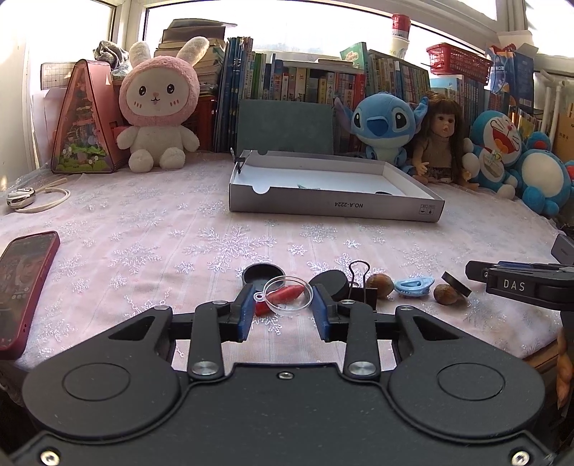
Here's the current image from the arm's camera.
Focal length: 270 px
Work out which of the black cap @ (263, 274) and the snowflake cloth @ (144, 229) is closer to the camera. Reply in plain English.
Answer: Of the black cap @ (263, 274) and the snowflake cloth @ (144, 229), nearest the camera position is the black cap.
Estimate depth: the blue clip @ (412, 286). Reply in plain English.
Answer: The range from the camera to the blue clip @ (412, 286) is 20.6 cm.
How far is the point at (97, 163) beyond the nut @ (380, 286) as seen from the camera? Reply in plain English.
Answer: The point at (97, 163) is farther from the camera than the nut @ (380, 286) by 24.8 cm.
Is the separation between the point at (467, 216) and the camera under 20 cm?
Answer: No
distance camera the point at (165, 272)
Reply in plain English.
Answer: The z-distance from the camera to the point at (165, 272) is 20.9 cm.
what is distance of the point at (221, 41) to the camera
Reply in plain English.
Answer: The point at (221, 41) has a depth from the camera of 52.1 cm.
